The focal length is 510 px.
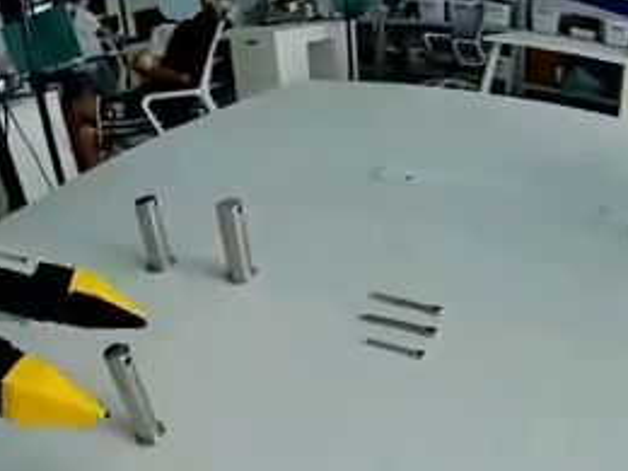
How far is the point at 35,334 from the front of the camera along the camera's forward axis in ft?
1.174

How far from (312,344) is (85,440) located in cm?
15.4

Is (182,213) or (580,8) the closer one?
(182,213)

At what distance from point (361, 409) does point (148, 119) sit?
87.56 inches

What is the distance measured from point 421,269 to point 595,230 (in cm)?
20.4

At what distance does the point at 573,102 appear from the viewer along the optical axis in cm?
419.2

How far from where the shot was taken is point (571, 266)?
1.289 feet

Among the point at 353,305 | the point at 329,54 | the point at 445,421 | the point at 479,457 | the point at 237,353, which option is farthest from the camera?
the point at 329,54

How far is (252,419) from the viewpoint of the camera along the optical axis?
0.266m

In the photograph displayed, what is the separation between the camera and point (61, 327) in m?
0.363

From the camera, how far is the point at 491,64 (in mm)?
2877

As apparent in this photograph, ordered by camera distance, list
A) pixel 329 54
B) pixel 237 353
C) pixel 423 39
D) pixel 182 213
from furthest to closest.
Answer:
pixel 423 39 > pixel 329 54 > pixel 182 213 > pixel 237 353

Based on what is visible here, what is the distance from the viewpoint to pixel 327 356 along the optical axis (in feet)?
1.017

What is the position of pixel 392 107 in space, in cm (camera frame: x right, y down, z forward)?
(14.2, -23.8, 91.2)

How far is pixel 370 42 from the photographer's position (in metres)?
5.167

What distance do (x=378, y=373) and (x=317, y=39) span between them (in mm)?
3903

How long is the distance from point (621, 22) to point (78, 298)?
5251mm

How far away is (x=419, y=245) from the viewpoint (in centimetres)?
43.3

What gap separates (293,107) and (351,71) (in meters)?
3.383

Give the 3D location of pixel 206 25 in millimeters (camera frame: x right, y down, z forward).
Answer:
(-497, -1053, 2331)

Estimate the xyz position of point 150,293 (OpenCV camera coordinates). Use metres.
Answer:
(-0.131, 0.044, 0.395)

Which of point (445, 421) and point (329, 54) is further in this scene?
point (329, 54)
